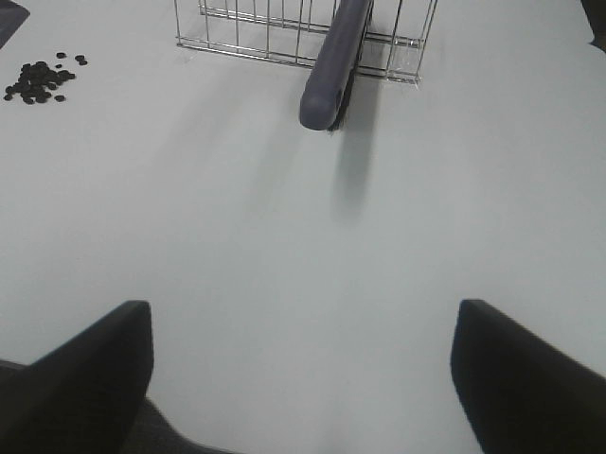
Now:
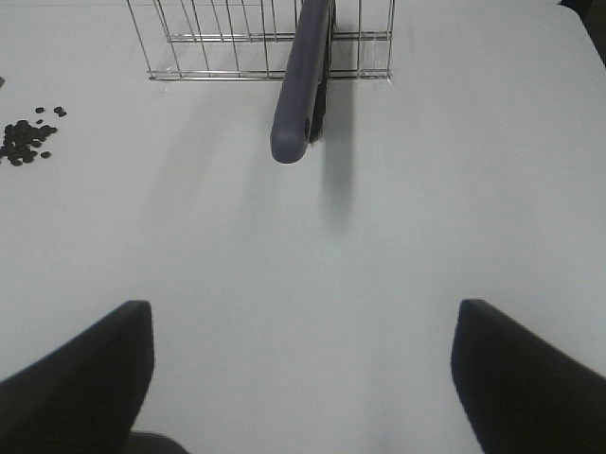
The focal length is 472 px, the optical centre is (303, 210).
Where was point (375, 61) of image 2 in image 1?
[405, 65]
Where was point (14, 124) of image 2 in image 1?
[33, 64]
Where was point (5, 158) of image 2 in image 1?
[17, 94]
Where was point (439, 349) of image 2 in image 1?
[437, 350]
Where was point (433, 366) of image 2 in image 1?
[428, 366]
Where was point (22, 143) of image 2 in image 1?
[37, 83]
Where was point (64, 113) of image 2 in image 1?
[86, 62]
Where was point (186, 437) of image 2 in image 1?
[161, 398]
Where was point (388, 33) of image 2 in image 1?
[421, 41]
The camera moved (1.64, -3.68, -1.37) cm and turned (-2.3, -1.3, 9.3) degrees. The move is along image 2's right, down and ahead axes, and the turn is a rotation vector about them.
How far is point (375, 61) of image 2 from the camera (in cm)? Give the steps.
In image 1: (405, 65)
Lens distortion: small
With the camera's turn undone = (405, 65) rotated by (2.3, 1.3, -9.3) degrees = (391, 28)
Parallax in y = 28 - 61 = -33 px
Pixels from centre = 28 - 210 = -182 px
Depth = (focal length · move down - pixels from centre · move ahead) / parallax = (472 · (-3.68) - (-182) · (-1.37)) / (-33) = (-1736.96 - 249.34) / (-33) = -1986.3 / (-33) = 60.2 cm
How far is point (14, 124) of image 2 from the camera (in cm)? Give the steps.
In image 1: (33, 64)
Lens distortion: small
With the camera's turn undone = (33, 64) rotated by (2.3, 1.3, -9.3) degrees = (23, 90)
Parallax in y = 90 - 124 = -34 px
Pixels from centre = 90 - 210 = -120 px
Depth = (focal length · move down - pixels from centre · move ahead) / parallax = (472 · (-3.68) - (-120) · (-1.37)) / (-34) = (-1736.96 - 164.4) / (-34) = -1901.36 / (-34) = 55.9 cm
